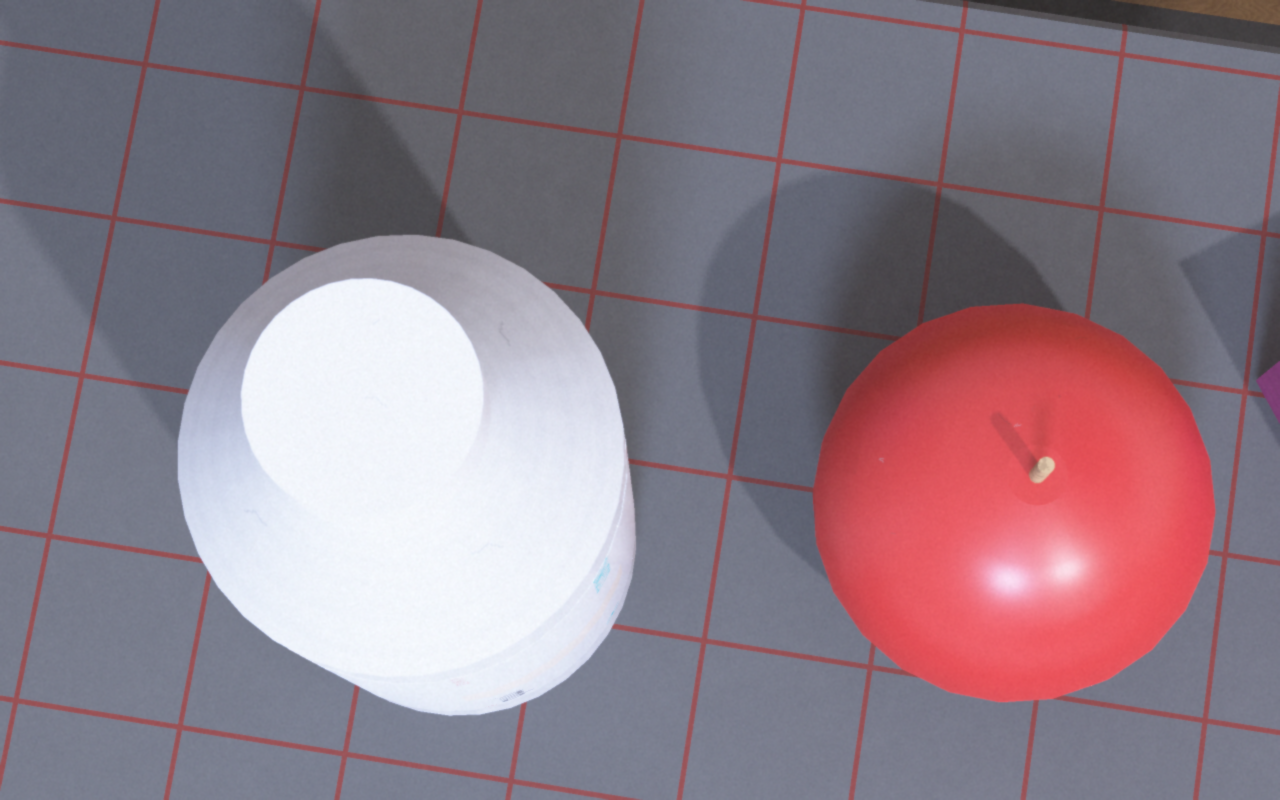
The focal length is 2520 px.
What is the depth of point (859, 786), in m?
0.445
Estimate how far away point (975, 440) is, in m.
0.395
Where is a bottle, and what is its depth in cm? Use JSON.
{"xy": [413, 473], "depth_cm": 31.1}
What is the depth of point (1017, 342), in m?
0.403
